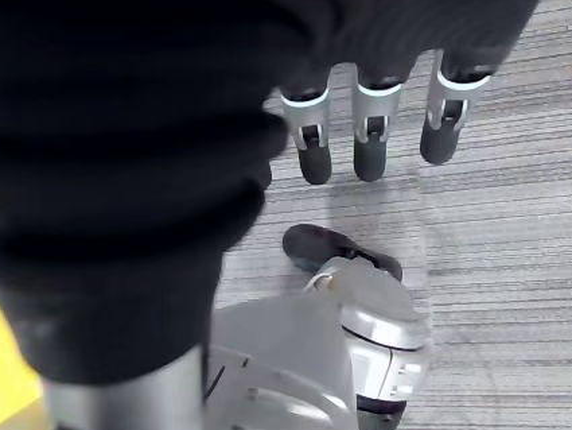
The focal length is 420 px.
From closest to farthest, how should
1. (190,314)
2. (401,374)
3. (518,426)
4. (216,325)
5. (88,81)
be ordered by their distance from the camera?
(88,81)
(190,314)
(216,325)
(401,374)
(518,426)

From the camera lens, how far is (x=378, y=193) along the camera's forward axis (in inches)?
24.94

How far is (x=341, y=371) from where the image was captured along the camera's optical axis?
8.30 inches

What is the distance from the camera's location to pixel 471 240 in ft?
1.966

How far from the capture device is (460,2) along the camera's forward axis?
0.277 feet

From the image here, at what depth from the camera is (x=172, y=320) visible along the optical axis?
0.072 metres

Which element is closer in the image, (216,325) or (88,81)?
(88,81)

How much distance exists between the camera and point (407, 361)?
0.308 m

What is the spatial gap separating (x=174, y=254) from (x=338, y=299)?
0.273m

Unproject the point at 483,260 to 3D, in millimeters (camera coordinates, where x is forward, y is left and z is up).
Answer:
(594, -283, -66)

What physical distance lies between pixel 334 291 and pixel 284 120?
0.280 meters

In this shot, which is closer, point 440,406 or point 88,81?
point 88,81

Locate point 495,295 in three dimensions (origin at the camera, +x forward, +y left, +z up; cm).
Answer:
(58.9, -29.9, -11.5)

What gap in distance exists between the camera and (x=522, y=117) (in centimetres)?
59.5

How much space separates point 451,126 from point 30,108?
0.588ft

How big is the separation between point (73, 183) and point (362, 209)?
599mm

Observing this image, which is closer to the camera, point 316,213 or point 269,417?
point 269,417

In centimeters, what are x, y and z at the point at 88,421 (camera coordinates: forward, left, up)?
(7.4, 3.4, -3.6)

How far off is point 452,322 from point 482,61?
549 mm

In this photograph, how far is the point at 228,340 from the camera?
0.657 ft

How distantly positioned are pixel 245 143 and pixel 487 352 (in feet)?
2.080

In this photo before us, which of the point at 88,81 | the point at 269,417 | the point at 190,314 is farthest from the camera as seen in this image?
the point at 269,417

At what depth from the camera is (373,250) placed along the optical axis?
62.9 centimetres
